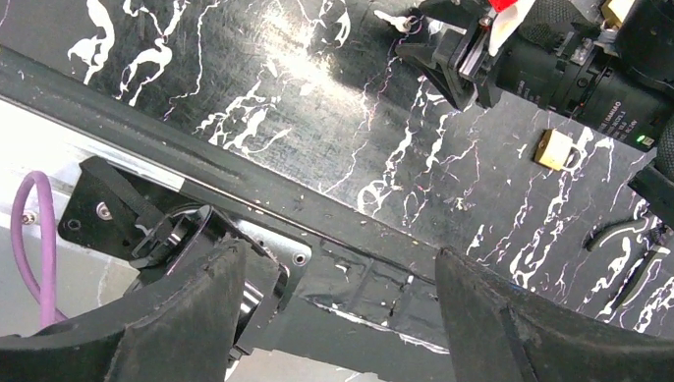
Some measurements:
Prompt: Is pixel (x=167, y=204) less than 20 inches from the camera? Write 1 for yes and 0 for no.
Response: 1

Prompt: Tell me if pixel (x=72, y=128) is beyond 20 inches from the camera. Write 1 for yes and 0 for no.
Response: 0

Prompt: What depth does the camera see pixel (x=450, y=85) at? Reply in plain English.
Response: 12.1 inches.

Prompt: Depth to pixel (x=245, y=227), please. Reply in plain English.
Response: About 14.7 inches.

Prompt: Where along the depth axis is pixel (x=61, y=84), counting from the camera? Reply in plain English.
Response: Somewhere near 12.4 inches.

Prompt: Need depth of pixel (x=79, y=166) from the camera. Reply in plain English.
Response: I'd estimate 13.0 inches.

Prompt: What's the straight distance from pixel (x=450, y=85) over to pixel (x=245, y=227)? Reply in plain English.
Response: ~8.1 inches

